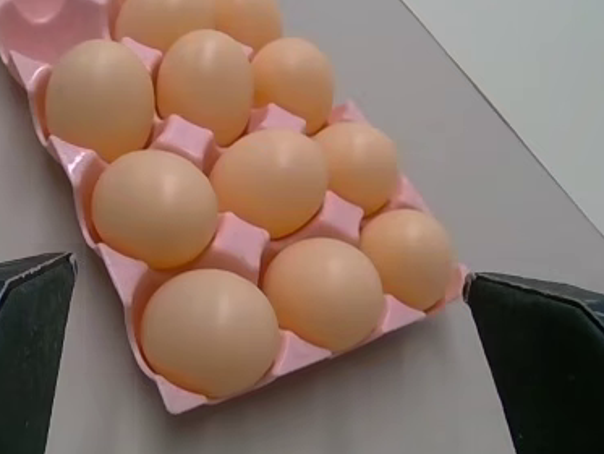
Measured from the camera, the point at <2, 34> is 9.7 in away.
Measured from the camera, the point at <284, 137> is 9.4 in away.
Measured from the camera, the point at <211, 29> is 11.2 in away.
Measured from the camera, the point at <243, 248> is 8.5 in away.
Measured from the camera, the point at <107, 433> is 7.4 in away.
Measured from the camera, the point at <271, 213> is 9.1 in away.
